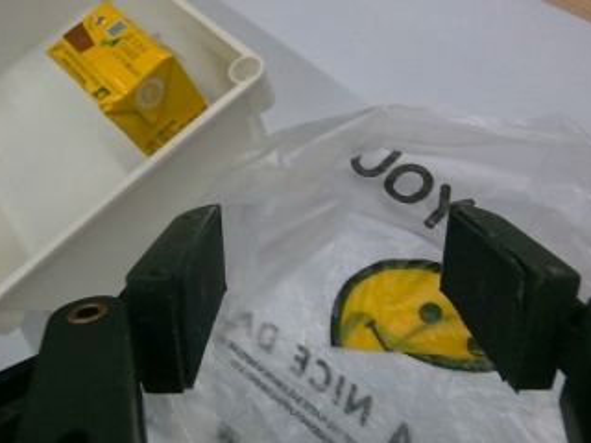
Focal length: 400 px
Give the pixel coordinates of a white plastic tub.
(4,194)

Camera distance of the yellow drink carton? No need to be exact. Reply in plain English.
It's about 18 cm away.

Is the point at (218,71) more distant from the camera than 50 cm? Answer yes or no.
no

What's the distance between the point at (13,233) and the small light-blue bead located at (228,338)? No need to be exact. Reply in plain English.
I can't tell, because I don't see any small light-blue bead.

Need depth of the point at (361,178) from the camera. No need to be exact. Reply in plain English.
Its depth is about 24 cm.

